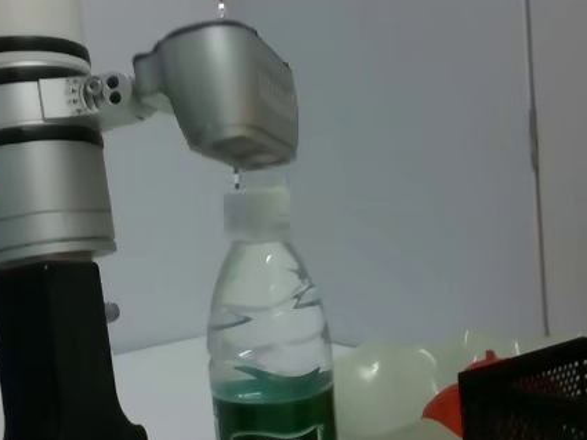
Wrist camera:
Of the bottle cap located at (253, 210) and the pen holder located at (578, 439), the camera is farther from the bottle cap.
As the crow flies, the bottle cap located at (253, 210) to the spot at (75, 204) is 10 centimeters.
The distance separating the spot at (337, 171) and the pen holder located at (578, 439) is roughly 58 centimeters.
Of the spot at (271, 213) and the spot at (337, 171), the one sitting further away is the spot at (337, 171).
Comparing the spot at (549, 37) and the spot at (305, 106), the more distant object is the spot at (305, 106).
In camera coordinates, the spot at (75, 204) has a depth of 32 centimeters.
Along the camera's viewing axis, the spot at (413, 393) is 57 centimeters out.
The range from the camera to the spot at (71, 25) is 32 centimeters.
